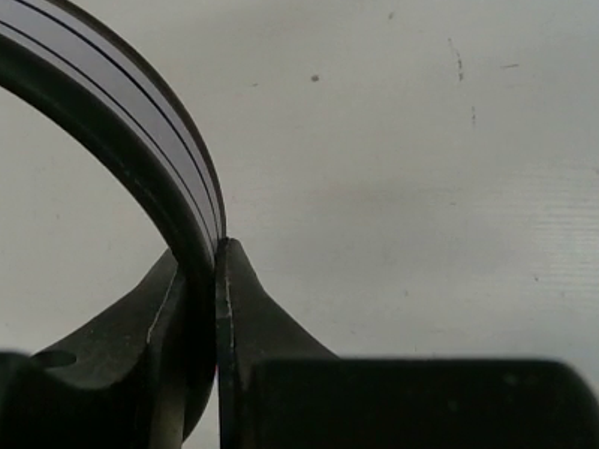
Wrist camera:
Is the headband at 53,44 farther from the camera than pixel 225,186, or is it the other way around? Use a full sentence. -> In terms of distance to the camera, between the headband at 53,44 and pixel 225,186 the larger belongs to pixel 225,186.
What is the distance between the camera and pixel 15,81? Give it in mm. Roughly is fine. Use a full sentence. -> Pixel 15,81 sits 97 millimetres from the camera.
From the headband at 53,44, how far is pixel 225,186? Give it in mm. Roughly is fine. Use a full sentence. -> From the headband at 53,44 to pixel 225,186 it is 392 millimetres.
What's the depth to pixel 463,38? Give it in mm. Roughly is fine. Use a full sentence. -> The range from the camera to pixel 463,38 is 419 millimetres.
